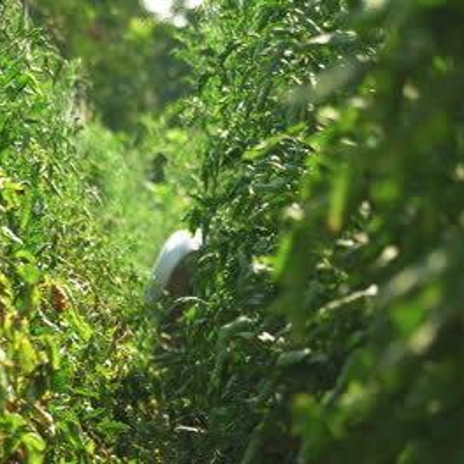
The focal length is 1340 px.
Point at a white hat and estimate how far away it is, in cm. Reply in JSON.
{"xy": [171, 261], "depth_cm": 481.4}
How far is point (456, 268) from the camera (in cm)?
217.5
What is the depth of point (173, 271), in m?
4.789
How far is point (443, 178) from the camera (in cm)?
226.1
